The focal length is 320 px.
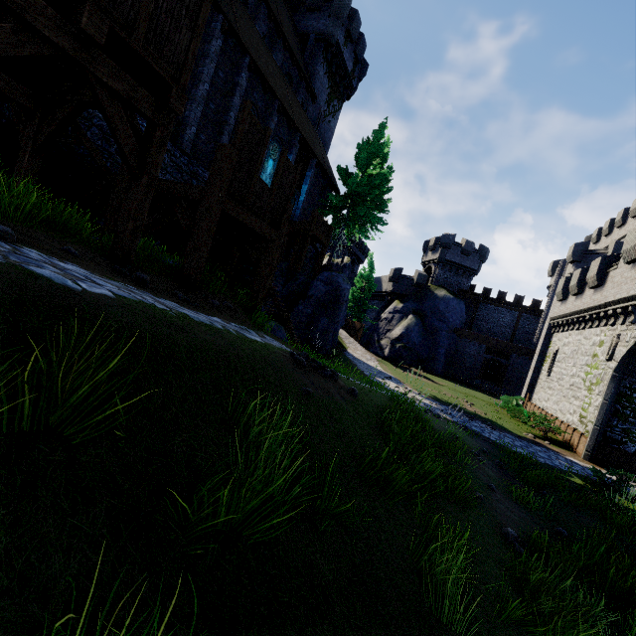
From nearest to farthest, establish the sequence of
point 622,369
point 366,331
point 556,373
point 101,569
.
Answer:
point 101,569, point 622,369, point 556,373, point 366,331

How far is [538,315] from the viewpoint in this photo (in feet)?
133

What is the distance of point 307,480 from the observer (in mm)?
3031

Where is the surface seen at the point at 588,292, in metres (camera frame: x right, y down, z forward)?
(17.94, -1.68, 21.06)

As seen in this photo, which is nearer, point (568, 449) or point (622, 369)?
point (622, 369)

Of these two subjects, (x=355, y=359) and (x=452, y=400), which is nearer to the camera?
(x=452, y=400)

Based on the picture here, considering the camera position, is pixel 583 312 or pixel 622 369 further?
pixel 583 312

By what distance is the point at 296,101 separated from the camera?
73.3ft

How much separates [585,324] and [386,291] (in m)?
25.4

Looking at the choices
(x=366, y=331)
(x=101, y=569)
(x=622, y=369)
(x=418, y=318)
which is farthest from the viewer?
(x=366, y=331)

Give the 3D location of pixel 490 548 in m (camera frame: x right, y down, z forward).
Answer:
(2.71, 3.61, 5.00)

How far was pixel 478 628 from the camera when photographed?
325 centimetres

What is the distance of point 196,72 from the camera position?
13.7 m

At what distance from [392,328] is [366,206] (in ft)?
59.8

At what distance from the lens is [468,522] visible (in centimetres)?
535

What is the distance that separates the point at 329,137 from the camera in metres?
31.5

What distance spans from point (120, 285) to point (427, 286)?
41.2 meters

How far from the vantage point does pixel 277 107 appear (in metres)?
18.2

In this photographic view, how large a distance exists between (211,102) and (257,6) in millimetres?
9965

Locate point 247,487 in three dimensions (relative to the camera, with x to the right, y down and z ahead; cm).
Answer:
(-52, 126, 236)

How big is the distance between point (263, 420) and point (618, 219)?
47.9 m

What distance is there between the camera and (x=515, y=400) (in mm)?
24250

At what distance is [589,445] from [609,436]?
1007 millimetres
